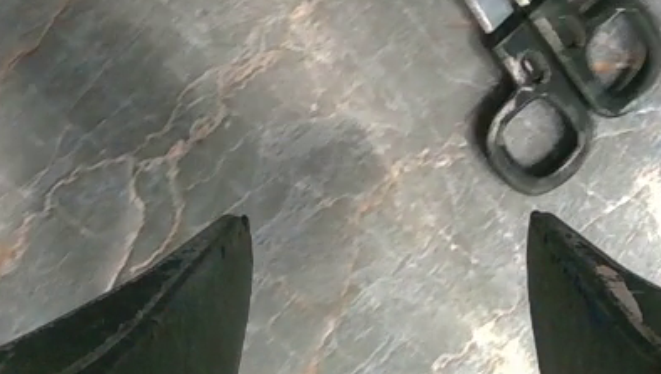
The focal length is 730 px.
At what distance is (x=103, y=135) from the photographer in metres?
0.162

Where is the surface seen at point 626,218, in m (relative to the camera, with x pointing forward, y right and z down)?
(0.216, 0.091, 0.010)

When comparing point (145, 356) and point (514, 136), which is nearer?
point (145, 356)

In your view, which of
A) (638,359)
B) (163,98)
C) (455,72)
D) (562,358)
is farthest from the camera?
(455,72)

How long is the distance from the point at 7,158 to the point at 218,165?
44 mm

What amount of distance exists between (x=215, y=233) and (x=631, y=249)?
0.143m

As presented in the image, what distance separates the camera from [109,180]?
0.540 ft

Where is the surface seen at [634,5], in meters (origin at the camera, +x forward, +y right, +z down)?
(0.196, 0.086, -0.051)

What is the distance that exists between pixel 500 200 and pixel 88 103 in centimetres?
10.9

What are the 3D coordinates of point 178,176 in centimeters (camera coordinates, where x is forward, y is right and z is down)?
(16.9, -3.4, -0.3)

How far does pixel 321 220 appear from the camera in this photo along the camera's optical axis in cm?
18.3

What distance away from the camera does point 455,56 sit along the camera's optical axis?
7.27 inches

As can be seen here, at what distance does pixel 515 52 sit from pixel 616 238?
0.232 feet

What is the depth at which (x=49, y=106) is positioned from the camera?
6.19 inches

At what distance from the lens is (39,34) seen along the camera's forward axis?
0.153 metres

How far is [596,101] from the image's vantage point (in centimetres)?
19.8

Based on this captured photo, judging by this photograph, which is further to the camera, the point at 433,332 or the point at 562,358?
the point at 433,332

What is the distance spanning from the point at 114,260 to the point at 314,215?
4.7 centimetres

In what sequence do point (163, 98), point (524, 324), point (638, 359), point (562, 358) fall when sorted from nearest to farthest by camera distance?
point (638, 359) < point (562, 358) < point (163, 98) < point (524, 324)

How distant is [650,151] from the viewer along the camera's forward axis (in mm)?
213

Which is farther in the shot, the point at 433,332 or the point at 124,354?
the point at 433,332

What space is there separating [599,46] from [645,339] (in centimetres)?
13.6

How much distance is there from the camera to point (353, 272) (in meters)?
0.190
